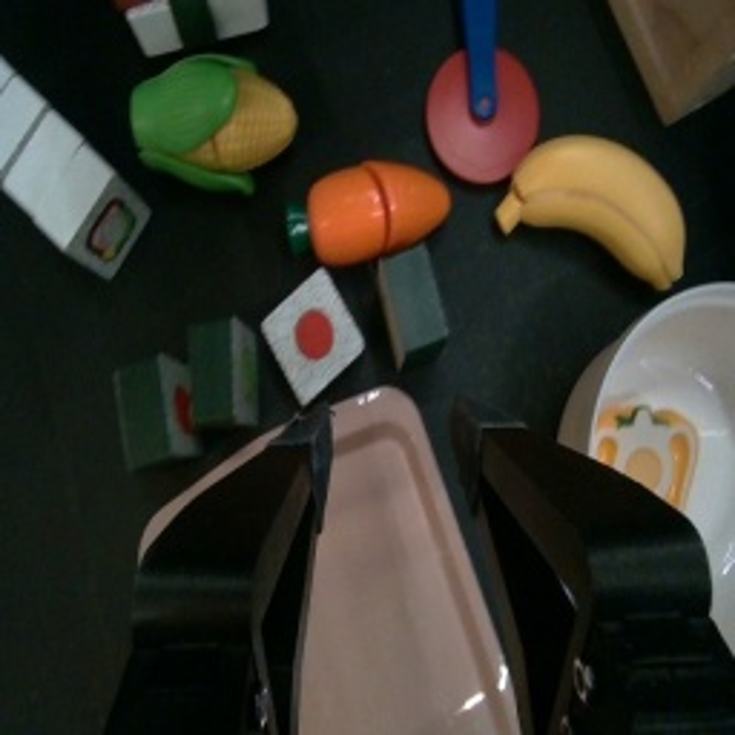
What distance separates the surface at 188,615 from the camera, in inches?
Roughly 2.8 in from the viewpoint.

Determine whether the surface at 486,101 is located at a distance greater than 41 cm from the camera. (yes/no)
no

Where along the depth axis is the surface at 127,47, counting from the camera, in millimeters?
That's 260 mm.

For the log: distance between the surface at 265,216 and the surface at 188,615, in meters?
approx 0.202 m

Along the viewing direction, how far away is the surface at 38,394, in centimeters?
About 23.9 cm from the camera.

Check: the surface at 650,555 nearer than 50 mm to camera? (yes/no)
no

